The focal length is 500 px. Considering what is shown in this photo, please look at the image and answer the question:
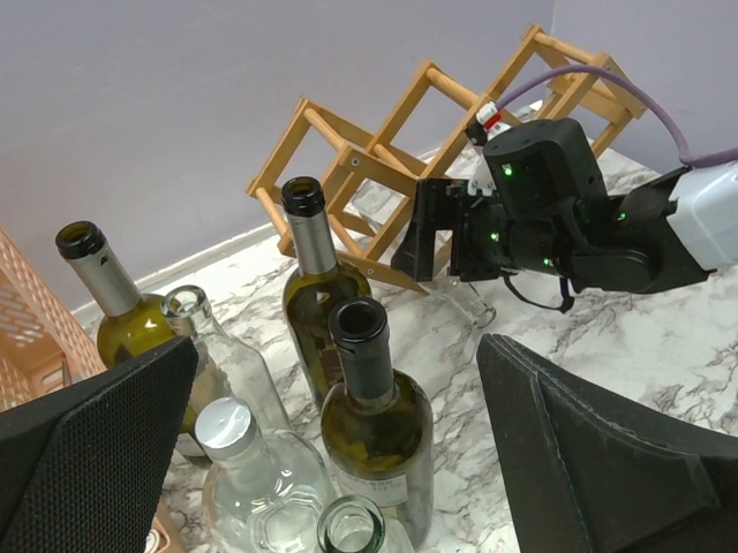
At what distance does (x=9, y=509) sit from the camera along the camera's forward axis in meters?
0.067

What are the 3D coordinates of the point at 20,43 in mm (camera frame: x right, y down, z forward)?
(-349, -234, 491)

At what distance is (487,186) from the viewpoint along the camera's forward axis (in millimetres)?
477

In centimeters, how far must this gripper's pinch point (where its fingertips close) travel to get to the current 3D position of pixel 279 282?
54.5

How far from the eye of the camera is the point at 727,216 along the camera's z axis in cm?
29.9

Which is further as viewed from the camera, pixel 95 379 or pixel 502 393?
pixel 502 393

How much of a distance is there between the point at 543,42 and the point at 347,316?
50.3 centimetres

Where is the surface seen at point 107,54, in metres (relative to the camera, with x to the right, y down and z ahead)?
(-0.285, -0.242, 0.538)

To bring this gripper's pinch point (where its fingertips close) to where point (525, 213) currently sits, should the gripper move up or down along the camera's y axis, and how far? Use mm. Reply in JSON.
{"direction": "up", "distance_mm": 69}

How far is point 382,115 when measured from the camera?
0.784 metres

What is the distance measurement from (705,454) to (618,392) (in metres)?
0.520

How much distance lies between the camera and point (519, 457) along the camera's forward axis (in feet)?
0.382

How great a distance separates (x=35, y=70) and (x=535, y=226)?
522 mm

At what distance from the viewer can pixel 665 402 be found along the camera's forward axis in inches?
20.01

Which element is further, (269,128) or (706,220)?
(269,128)

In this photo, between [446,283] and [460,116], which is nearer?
[446,283]

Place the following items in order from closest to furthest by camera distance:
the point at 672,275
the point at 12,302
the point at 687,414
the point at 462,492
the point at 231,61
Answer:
the point at 672,275
the point at 462,492
the point at 687,414
the point at 12,302
the point at 231,61

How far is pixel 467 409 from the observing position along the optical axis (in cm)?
52.4

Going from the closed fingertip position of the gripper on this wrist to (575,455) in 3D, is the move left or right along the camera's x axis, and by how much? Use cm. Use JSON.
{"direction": "right", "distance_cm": 4.6}

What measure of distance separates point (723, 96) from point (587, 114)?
240 mm

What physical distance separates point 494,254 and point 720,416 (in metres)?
0.287

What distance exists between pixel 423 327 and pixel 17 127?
0.505 metres

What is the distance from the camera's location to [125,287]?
0.355 m

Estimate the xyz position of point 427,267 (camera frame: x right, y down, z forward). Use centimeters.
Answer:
(5.7, -0.8, 49.4)

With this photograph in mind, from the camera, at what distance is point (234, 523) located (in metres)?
0.319

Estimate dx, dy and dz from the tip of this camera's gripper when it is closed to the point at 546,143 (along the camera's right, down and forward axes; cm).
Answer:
(13.2, -11.3, 19.8)

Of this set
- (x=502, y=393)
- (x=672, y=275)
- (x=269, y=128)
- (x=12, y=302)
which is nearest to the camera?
(x=502, y=393)
